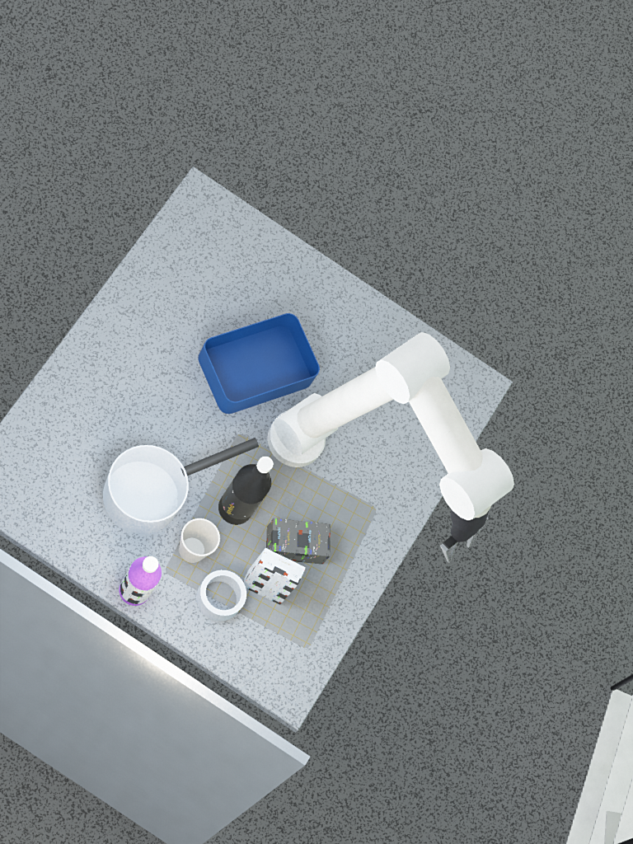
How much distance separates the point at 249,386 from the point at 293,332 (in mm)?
167

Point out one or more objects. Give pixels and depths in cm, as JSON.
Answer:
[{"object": "box", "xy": [273, 576], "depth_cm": 409.6}]

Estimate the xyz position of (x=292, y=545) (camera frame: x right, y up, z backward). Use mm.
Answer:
(-52, -263, -4216)

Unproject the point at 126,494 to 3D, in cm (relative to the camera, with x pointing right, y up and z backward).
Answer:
(-40.6, -15.6, -422.7)

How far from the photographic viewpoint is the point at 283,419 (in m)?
4.222

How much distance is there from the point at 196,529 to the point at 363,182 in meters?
1.750

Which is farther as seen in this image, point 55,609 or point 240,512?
point 240,512

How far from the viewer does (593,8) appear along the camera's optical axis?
6.043 m

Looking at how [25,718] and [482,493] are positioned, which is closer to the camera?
[482,493]

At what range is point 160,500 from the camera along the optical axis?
4.241 metres

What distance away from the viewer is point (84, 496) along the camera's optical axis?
4.207 meters

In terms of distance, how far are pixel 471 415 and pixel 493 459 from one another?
2.519ft

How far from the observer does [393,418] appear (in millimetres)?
4447

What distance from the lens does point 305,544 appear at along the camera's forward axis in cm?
422.4

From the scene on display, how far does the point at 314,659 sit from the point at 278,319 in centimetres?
76.3

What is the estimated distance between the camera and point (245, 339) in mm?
4421

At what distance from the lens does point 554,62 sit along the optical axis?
5.940 m
